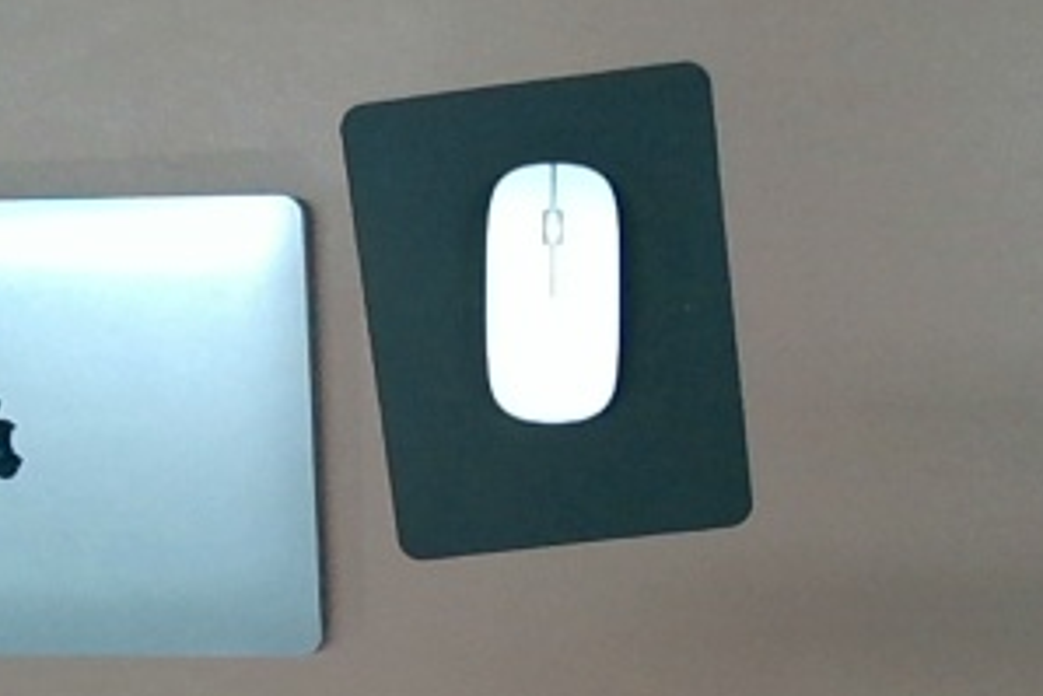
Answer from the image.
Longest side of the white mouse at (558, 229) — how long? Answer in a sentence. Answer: At its longest, the white mouse at (558, 229) measures roughly 113 millimetres.
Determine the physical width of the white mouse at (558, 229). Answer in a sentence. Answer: The real width of the white mouse at (558, 229) is roughly 58 millimetres.
